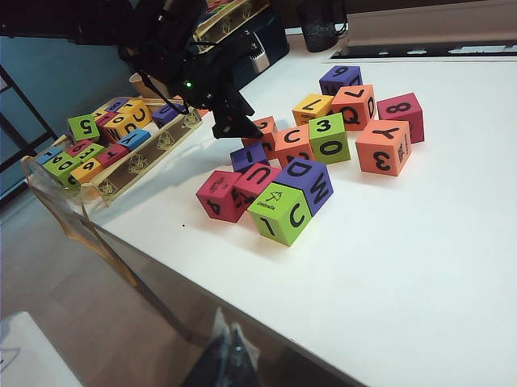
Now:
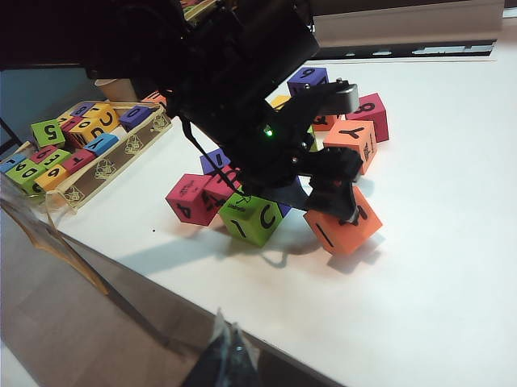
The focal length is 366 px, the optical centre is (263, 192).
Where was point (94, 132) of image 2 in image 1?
[128, 128]
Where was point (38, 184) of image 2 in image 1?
[73, 176]
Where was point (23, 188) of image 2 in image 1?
[59, 180]
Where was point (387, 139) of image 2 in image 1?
[422, 140]
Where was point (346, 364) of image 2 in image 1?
[373, 367]
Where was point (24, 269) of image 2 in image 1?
[56, 258]
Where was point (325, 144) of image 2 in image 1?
[358, 144]
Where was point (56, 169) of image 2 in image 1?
[91, 163]
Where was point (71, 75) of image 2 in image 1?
[105, 71]
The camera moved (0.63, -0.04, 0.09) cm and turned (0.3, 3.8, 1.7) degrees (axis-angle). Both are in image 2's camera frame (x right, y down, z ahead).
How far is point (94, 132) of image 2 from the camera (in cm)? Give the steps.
In image 1: (128, 128)
Lens distortion: small
Without the rotation = (128, 128) rotated by (-0.3, -3.8, -1.7) degrees = (98, 133)
Parallax in x = 98 − 94 = 4 px, too small to triangulate
Depth by eye ≈ 79.7 cm
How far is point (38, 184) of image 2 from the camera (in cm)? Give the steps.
In image 1: (73, 176)
Lens distortion: small
Without the rotation = (73, 176) rotated by (-0.3, -3.8, -1.7) degrees = (41, 184)
Parallax in x = 41 − 38 = 3 px, too small to triangulate
Depth by eye ≈ 65.8 cm
